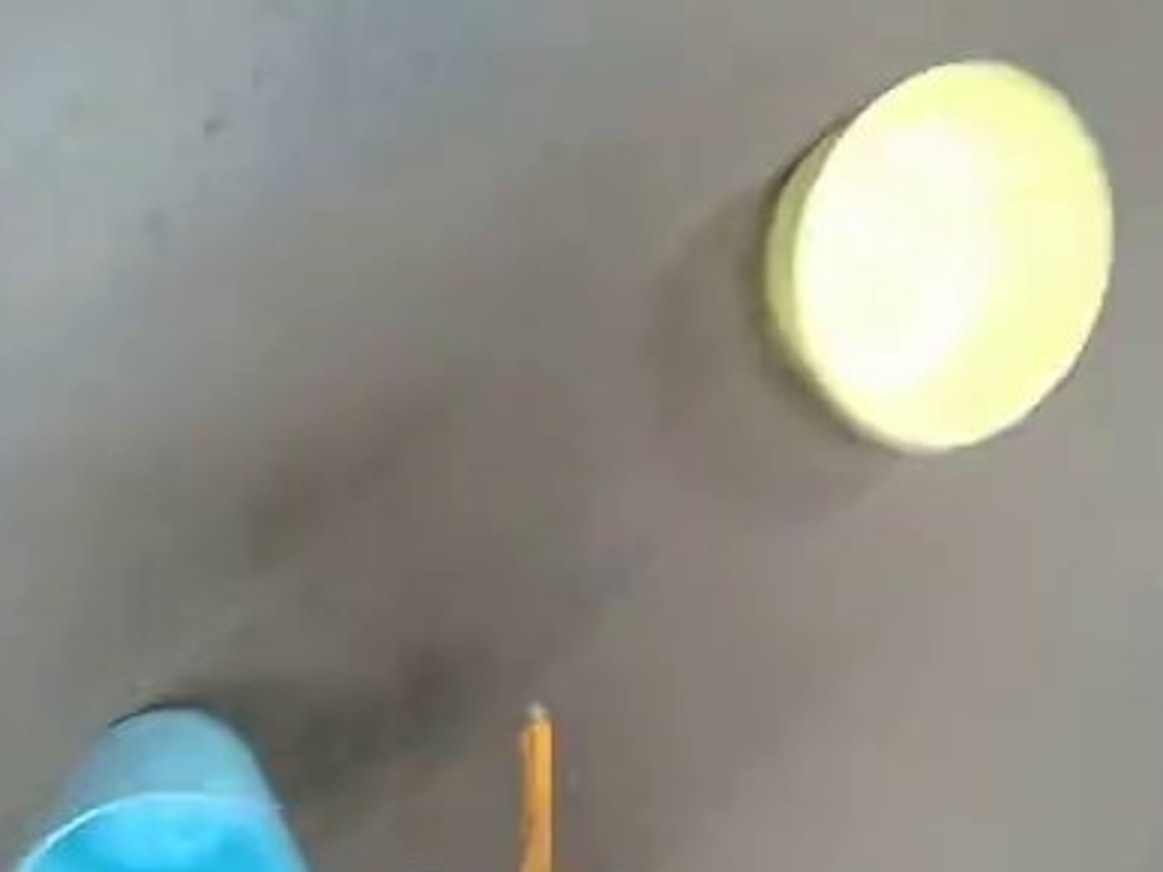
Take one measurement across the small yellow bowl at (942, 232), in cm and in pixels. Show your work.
Real size ≈ 12.2 cm
Edges: (801, 373), (1096, 146)
Size in the image = √((1096 - 801)² + (373 - 146)²) = 372 px
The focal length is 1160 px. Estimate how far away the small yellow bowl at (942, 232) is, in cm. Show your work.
Distance = focal length × real size / size in the image = 1160 × 12.2 / 372 = 38.0 cm
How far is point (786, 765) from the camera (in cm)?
45.9
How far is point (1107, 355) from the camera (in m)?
0.46
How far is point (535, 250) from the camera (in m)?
0.37
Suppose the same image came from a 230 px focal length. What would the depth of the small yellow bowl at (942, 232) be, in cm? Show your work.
Distance = focal length × real size / size in the image = 230 × 12.2 / 372 = 7.5 cm
